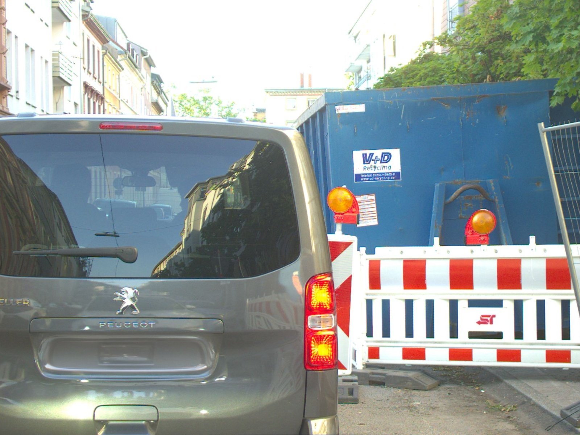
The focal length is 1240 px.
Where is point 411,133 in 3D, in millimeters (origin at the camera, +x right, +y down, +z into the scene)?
(1142, -781, 11702)

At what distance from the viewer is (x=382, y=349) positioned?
10.2 metres

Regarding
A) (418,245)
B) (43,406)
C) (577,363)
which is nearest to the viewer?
(43,406)

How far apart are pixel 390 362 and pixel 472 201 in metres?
2.10

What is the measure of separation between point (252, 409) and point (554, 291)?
5342 millimetres

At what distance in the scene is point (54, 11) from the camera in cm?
4734

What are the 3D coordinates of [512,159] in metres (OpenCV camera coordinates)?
(2.11, -0.55, 11.75)

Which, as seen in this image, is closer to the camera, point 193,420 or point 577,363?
point 193,420

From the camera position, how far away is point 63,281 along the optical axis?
5.00 meters

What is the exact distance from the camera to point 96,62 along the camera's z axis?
204 feet

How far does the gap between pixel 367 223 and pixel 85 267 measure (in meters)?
4.98

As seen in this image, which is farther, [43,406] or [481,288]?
[481,288]

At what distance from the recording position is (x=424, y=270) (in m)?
10.3

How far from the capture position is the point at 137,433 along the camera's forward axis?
4982 millimetres

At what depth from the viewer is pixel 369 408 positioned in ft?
30.8

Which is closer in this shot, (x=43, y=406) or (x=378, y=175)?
(x=43, y=406)

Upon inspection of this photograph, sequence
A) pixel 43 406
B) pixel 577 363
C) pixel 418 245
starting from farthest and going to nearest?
1. pixel 418 245
2. pixel 577 363
3. pixel 43 406

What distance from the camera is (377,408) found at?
9372 mm

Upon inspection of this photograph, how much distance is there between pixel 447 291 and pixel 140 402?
559 centimetres

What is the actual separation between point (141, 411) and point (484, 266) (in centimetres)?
558

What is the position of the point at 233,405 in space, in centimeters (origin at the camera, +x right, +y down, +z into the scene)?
(-23, 77, 509)

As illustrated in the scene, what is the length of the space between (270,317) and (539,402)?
4848 millimetres

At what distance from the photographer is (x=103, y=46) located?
64.7m
